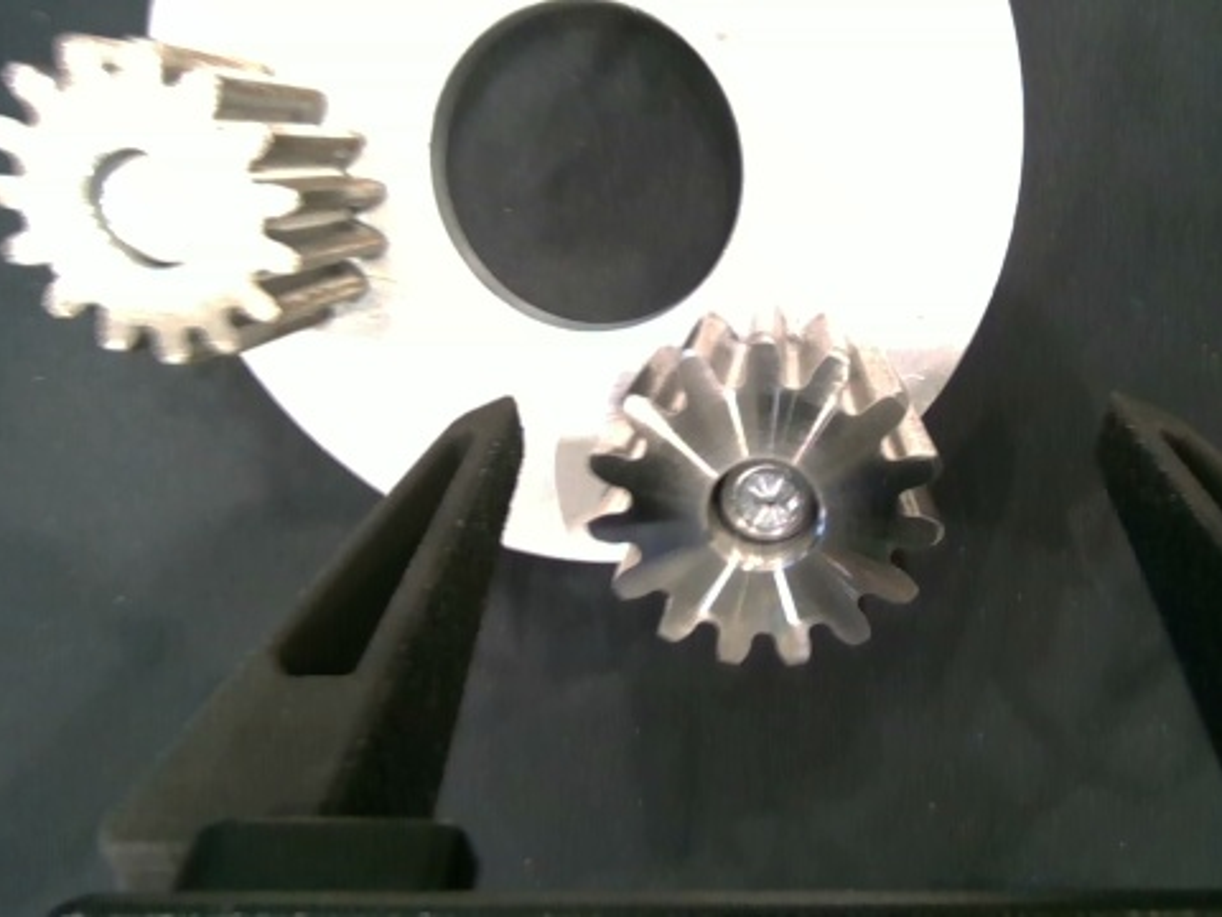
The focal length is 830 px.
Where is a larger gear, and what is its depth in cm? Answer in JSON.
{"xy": [765, 457], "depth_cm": 11.2}
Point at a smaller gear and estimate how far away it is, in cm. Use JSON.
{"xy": [182, 192], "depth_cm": 11.2}
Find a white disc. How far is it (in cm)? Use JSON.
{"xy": [871, 85], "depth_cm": 12.9}
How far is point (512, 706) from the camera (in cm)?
17.8
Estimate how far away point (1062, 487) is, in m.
0.155
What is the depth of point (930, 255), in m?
0.137
